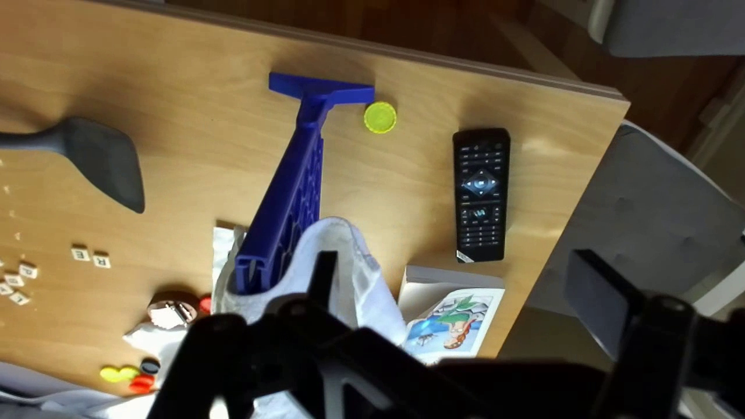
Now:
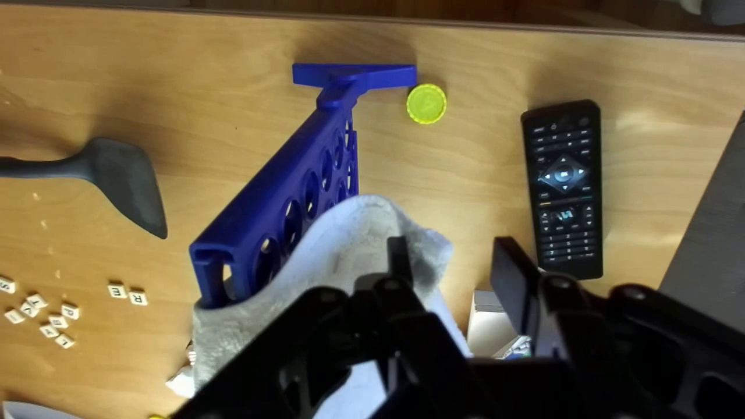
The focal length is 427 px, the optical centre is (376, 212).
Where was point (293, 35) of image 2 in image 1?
[271, 48]
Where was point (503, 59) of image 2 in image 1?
[443, 89]
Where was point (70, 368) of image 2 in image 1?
[22, 322]
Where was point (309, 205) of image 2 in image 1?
[295, 211]
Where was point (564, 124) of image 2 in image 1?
[484, 146]
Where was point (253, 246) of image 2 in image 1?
[273, 255]
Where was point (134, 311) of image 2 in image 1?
[97, 273]
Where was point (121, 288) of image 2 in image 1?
[85, 252]
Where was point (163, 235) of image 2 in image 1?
[139, 210]
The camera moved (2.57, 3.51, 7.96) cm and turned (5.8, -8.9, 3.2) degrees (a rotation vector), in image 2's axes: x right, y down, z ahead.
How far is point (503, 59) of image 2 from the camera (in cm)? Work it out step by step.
Match in image 1: (443, 89)
Lens distortion: small
Corrected for the turn = (443, 89) rotated by (-5.8, 8.9, -3.2) degrees = (505, 126)
Parallax in y = 126 - 59 = 67 px
Pixels from centre = 126 - 212 = -86 px
Depth = (focal length × move down - pixels from centre × move ahead) / parallax = (427 × 3.51 - (-86) × 7.96) / 67 = (1498.77 - (-684.56)) / 67 = 2183.33 / 67 = 32.6 cm
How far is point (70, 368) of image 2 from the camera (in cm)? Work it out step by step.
Match in image 1: (22, 322)
Lens distortion: small
Corrected for the turn = (22, 322) rotated by (-5.8, 8.9, -3.2) degrees = (120, 372)
Parallax in x = 120 - 70 = 50 px
Pixels from centre = 120 - 376 = -256 px
Depth = (focal length × move right - pixels from centre × move ahead) / parallax = (427 × 2.57 - (-256) × 7.96) / 50 = (1097.39 - (-2037.76)) / 50 = 3135.15 / 50 = 62.7 cm
